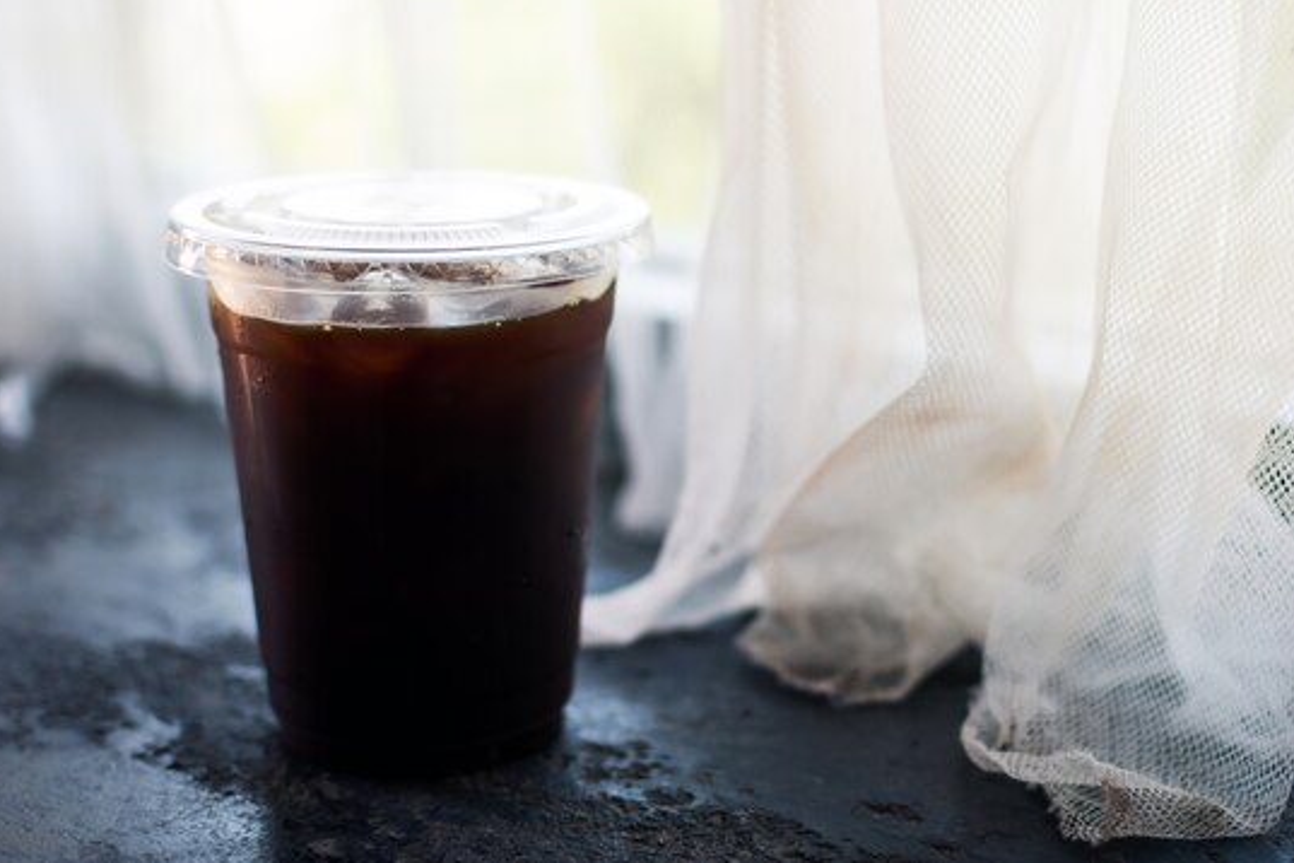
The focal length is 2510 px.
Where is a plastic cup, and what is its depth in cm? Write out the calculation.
Pixel: (413, 444)
Opposite edges: (403, 179), (422, 767)
Apparent span = √((422 − 403)² + (767 − 179)²) = 588 px
Real span ≈ 12.2 cm
Distance from the camera = focal length × real span ÷ apparent span = 2510 × 12.2 ÷ 588 = 52.1 cm
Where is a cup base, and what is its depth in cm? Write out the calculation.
Pixel: (415, 755)
Opposite edges: (292, 755), (557, 738)
Apparent span = √((557 − 292)² + (755 − 738)²) = 266 px
Real span ≈ 5.7 cm
Distance from the camera = focal length × real span ÷ apparent span = 2510 × 5.7 ÷ 266 = 53.8 cm
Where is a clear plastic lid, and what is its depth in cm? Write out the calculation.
Pixel: (403, 230)
Opposite edges: (167, 235), (644, 225)
Apparent span = √((644 − 167)² + (235 − 225)²) = 477 px
Real span ≈ 9.8 cm
Distance from the camera = focal length × real span ÷ apparent span = 2510 × 9.8 ÷ 477 = 51.6 cm
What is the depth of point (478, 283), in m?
0.503
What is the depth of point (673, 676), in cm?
58.4
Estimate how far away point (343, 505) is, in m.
0.515
